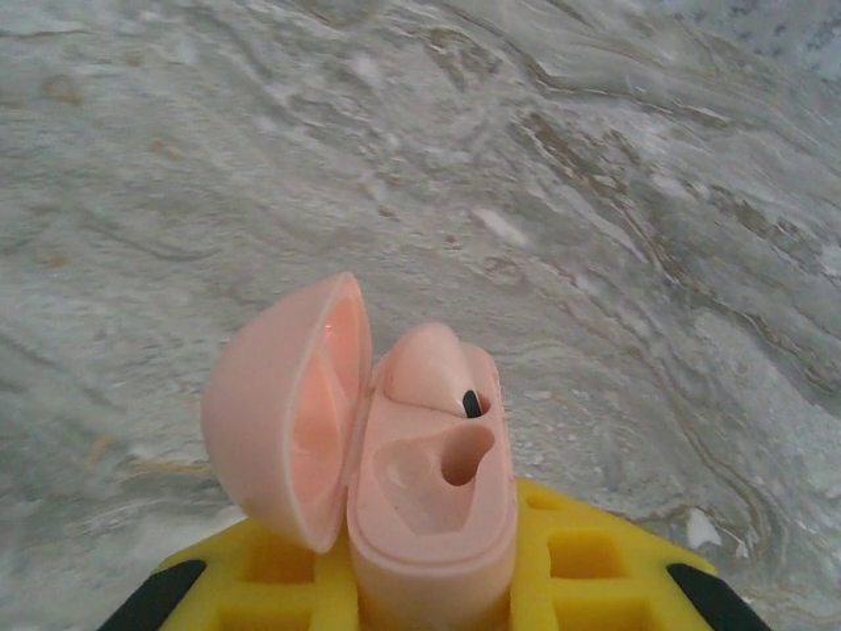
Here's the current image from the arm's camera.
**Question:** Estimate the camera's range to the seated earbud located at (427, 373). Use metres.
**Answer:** around 0.076 m

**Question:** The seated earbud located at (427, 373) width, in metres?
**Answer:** around 0.013 m

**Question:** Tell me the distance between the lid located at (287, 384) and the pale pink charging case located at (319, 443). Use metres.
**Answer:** around 0.012 m

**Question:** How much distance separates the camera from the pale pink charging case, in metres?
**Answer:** around 0.064 m

